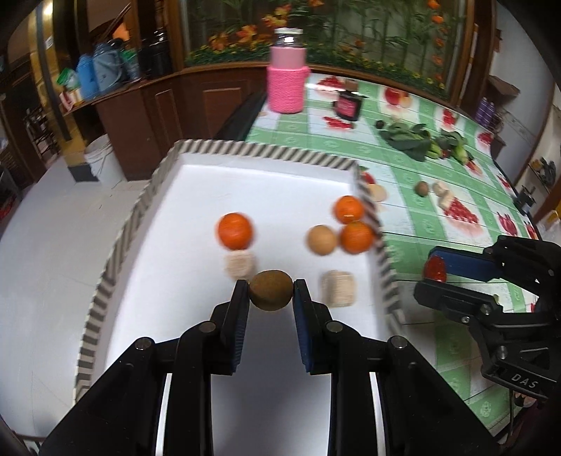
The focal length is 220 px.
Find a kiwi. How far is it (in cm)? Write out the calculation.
Pixel: (269, 287)
Endpoints: (249, 290), (292, 290)
Size in the image = 292 − 249 = 43 px
Actual size ≈ 2.3 cm
Depth = focal length × actual size / size in the image = 220 × 2.3 / 43 = 11.8 cm
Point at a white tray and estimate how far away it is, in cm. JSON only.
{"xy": [271, 409], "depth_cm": 11.4}
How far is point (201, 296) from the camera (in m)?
0.16
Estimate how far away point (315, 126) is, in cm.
36.8
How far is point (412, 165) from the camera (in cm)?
31.0
